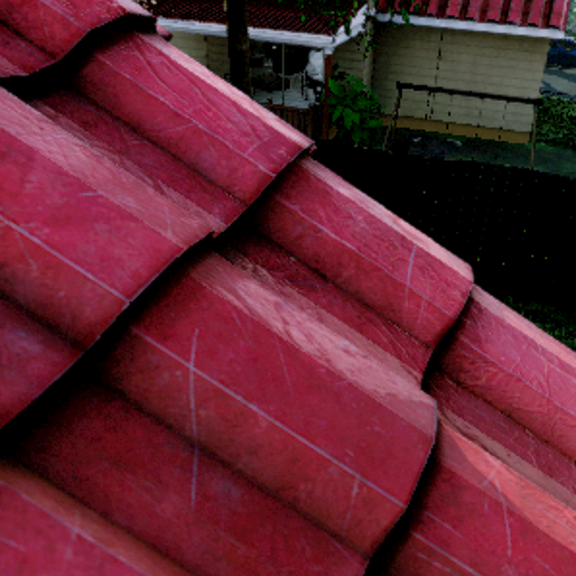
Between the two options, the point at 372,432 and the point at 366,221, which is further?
the point at 366,221

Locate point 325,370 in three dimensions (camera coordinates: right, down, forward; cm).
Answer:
(6, 13, 100)

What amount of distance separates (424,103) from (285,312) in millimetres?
19176

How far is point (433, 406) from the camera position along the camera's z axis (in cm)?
109

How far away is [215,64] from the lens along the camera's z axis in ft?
64.6

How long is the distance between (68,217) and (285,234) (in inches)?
20.4

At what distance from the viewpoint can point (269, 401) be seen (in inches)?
36.7

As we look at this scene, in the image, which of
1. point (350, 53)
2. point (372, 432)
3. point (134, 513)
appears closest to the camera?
point (134, 513)

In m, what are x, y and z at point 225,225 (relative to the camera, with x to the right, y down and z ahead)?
(-0.12, -0.13, 1.28)

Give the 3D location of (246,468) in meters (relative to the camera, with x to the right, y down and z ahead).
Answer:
(-0.06, 0.27, 0.91)

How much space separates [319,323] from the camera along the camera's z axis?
3.69ft

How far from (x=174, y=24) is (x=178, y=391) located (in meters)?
16.9

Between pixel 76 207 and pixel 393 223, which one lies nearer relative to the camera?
pixel 76 207

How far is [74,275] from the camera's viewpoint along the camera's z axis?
0.91 metres

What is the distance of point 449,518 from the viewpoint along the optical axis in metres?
0.96

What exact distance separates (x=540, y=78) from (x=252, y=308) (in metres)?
18.9

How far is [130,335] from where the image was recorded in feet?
3.04

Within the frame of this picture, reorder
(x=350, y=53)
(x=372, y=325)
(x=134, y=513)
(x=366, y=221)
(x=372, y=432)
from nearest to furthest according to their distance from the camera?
(x=134, y=513) → (x=372, y=432) → (x=372, y=325) → (x=366, y=221) → (x=350, y=53)

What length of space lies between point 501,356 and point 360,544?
2.15 ft

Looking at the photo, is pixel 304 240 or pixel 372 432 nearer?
pixel 372 432

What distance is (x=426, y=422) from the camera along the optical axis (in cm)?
103

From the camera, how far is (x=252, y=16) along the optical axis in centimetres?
1616

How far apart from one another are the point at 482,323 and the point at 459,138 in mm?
18537
